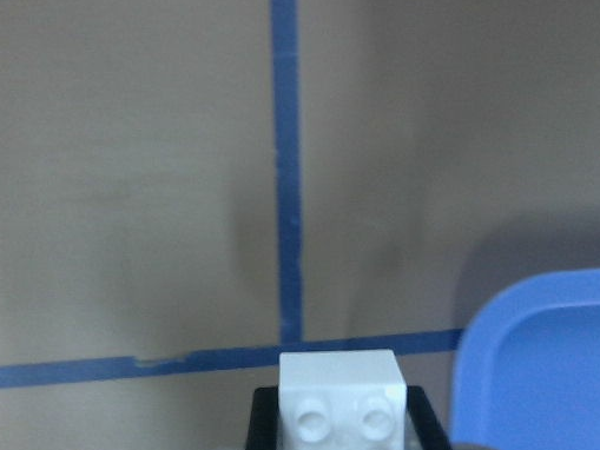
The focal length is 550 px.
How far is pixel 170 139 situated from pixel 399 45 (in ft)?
0.30

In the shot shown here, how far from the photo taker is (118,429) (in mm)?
229

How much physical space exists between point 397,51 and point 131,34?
98 mm

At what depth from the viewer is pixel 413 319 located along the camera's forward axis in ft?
0.75

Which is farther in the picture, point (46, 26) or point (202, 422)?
point (202, 422)

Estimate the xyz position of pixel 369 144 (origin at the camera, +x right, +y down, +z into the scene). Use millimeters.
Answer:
(27, -31, 213)

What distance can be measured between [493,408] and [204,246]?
0.472ft

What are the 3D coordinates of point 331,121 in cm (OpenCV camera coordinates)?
(1.2, -4.0, 20.9)

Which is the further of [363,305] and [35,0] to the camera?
[363,305]

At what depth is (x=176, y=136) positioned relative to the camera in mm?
205

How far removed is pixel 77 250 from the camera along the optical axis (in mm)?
211

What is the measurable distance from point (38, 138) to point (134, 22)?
0.182 feet

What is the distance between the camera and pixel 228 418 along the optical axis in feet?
0.76

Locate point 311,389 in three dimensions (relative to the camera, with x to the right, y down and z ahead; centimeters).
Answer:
(0.3, 4.1, 13.5)

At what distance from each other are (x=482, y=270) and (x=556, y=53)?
0.09 meters

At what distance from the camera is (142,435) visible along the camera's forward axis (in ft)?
0.76

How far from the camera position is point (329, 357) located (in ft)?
0.49

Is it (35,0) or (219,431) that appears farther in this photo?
(219,431)

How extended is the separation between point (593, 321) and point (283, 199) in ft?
0.47

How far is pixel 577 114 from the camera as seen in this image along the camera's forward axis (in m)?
0.22

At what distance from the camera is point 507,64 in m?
0.21
